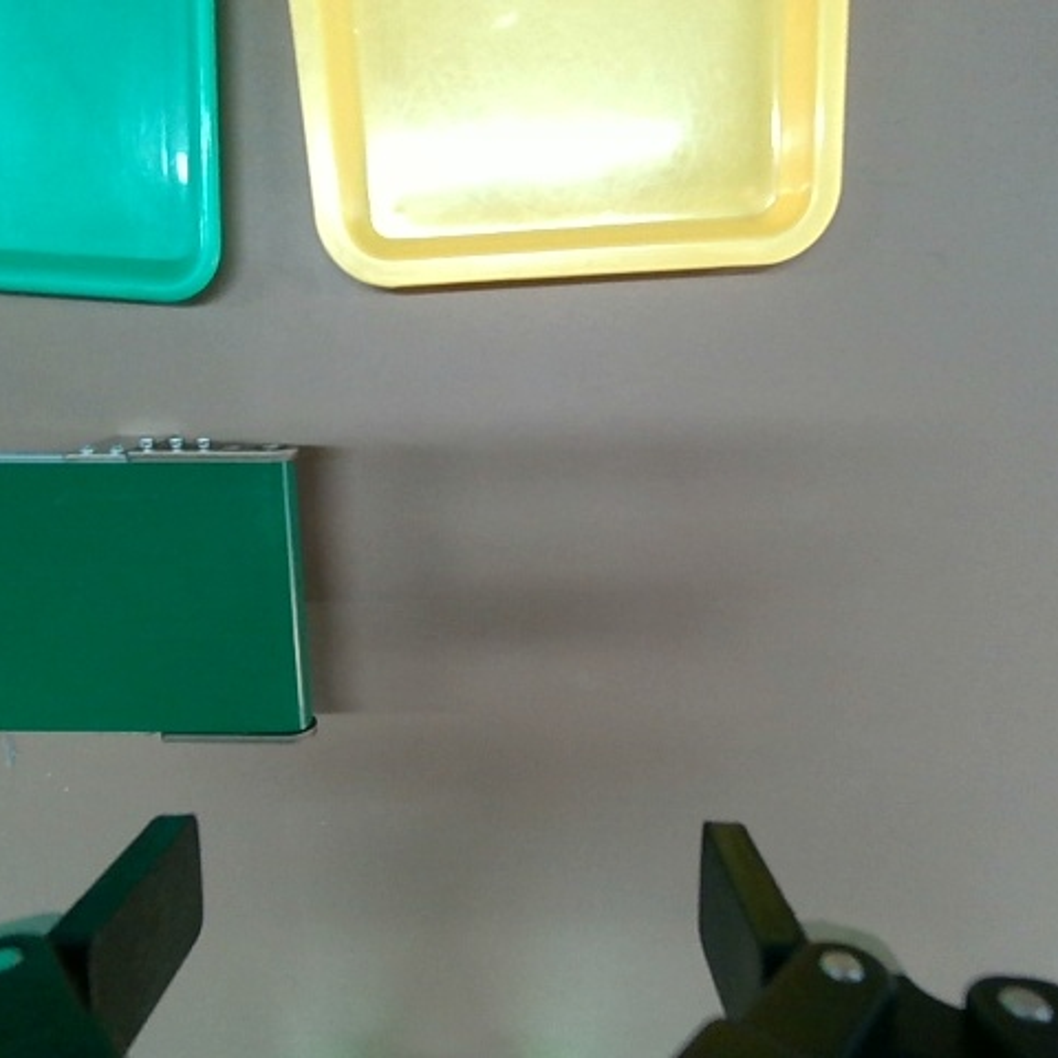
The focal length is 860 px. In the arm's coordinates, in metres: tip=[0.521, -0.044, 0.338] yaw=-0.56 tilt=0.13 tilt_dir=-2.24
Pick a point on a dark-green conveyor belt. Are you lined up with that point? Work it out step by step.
Dark-green conveyor belt: at (49, 591)
Going straight down, the gripper lands at: (498, 495)
Offset right in the image ≈ -0.231 m
Offset up in the image ≈ -0.036 m
Image right, in the arm's axes = (cos(yaw), sin(yaw)) = (cos(-0.56), sin(-0.56)) = (0.847, -0.531)
Image up, in the arm's axes = (-sin(yaw), cos(yaw)) = (0.531, 0.847)
Move = offset right · image right + offset up · image up = -0.231 · (0.847, -0.531) + (-0.036) · (0.531, 0.847) = (-0.215, 0.092) m
New position = tip + move = (0.521, -0.044) + (-0.215, 0.092) = (0.306, 0.048) m
Length of the move = √((-0.215)² + 0.092²) = 0.234 m
Lined up (within 0.02 m)? 0.234 ≥ 0.02, so no
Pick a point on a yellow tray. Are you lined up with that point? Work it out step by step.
Yellow tray: at (576, 133)
Going straight down, the gripper lands at: (498, 495)
Offset right in the image ≈ 0.044 m
Offset up in the image ≈ 0.194 m
Image right, in the arm's axes = (cos(yaw), sin(yaw)) = (cos(-0.56), sin(-0.56)) = (0.847, -0.531)
Image up, in the arm's axes = (-sin(yaw), cos(yaw)) = (0.531, 0.847)
Move = offset right · image right + offset up · image up = 0.044 · (0.847, -0.531) + 0.194 · (0.531, 0.847) = (0.140, 0.141) m
New position = tip + move = (0.521, -0.044) + (0.140, 0.141) = (0.661, 0.097) m
Length of the move = √(0.140² + 0.141²) = 0.199 m
Lined up (within 0.02 m)? 0.199 ≥ 0.02, so no
